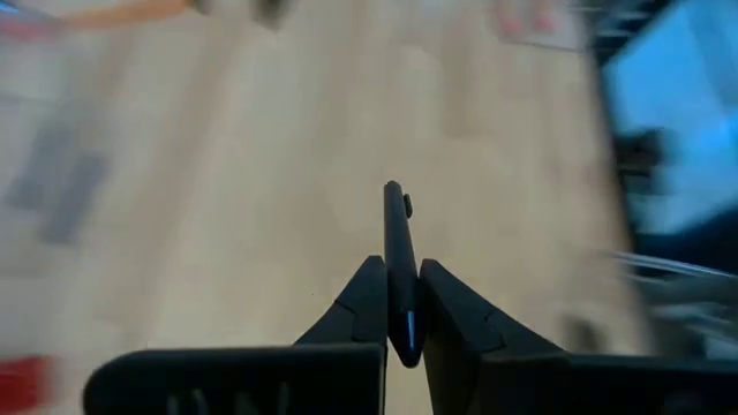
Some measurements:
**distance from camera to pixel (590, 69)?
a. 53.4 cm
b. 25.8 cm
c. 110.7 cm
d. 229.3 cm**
a.

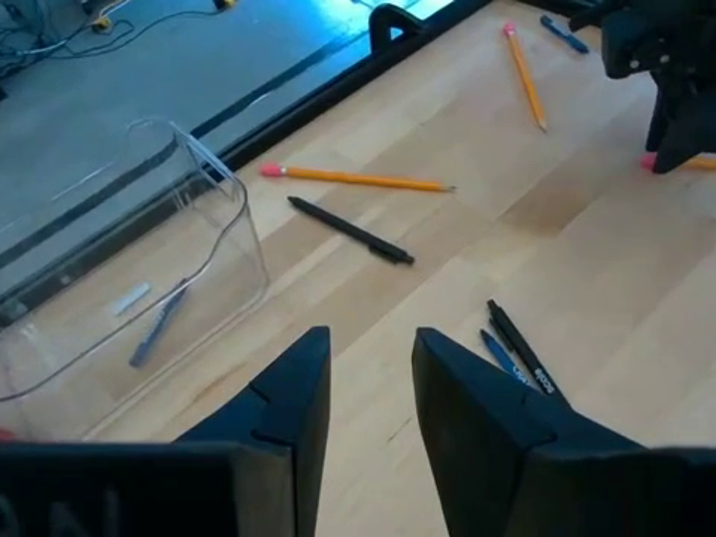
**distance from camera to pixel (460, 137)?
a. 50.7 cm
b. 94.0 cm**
a.

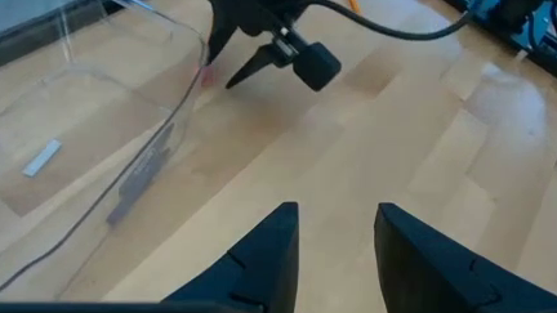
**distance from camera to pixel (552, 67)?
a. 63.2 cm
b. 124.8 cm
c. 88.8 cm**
a.

